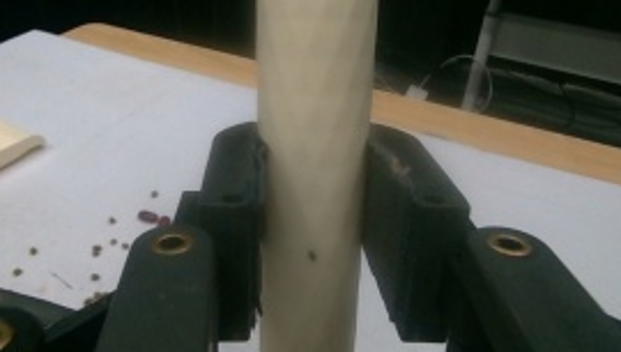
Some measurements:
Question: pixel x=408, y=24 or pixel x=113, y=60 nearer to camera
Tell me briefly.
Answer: Pixel x=113, y=60, by the look of it.

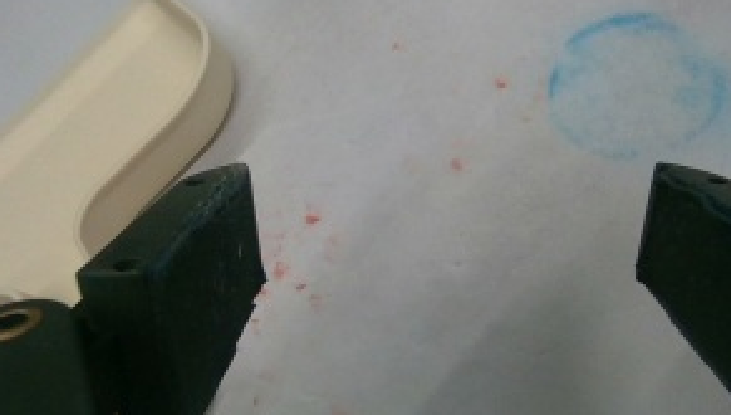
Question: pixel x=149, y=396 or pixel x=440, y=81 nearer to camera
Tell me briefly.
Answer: Pixel x=149, y=396, by the look of it.

